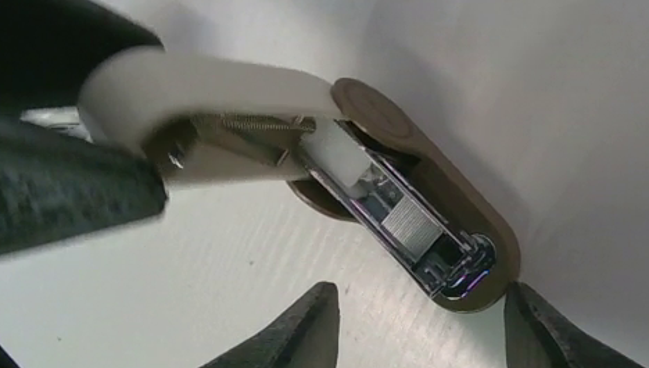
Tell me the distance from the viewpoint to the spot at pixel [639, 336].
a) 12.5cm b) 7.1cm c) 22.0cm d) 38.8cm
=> a
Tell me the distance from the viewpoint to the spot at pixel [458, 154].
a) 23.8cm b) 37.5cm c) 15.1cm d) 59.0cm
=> c
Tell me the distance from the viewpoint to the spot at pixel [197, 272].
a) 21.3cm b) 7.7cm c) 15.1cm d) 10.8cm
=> a
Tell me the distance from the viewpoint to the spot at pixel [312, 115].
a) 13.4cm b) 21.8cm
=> a
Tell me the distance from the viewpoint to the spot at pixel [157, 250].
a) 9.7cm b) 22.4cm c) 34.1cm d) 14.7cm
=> b
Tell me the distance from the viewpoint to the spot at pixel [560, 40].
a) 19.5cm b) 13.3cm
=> b
